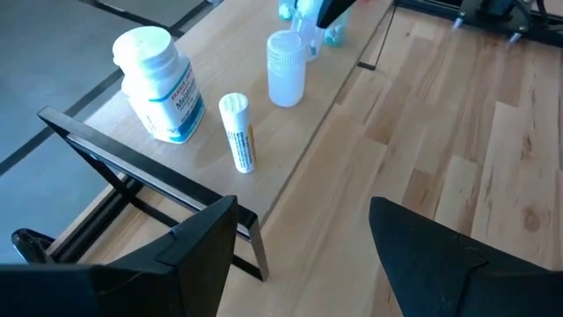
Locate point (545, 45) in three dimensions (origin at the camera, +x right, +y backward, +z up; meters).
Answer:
(0.499, -0.536, 0.219)

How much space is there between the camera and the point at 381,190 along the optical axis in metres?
0.384

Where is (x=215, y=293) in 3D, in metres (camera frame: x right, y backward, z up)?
(-0.019, -0.081, -0.038)

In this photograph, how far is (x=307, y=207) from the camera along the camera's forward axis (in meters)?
0.375

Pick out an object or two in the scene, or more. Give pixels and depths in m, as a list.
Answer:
- large white bottle [158,86]: 0.194 m
- slim white tube [237,131]: 0.183 m

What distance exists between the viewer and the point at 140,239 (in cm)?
35.1

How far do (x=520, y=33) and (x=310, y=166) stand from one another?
19.36 inches

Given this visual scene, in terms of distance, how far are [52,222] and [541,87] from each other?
1.647 meters

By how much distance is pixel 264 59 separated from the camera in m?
0.304

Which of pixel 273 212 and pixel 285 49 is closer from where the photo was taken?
pixel 285 49

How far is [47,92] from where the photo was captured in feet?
5.222

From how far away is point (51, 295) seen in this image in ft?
0.114

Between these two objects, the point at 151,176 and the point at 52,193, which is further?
the point at 52,193

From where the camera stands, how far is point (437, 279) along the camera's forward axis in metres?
0.069

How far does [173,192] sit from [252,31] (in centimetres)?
22.3

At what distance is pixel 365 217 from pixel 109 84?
5.734 ft

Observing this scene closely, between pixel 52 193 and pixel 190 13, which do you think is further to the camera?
pixel 190 13

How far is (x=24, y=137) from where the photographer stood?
1.436 m
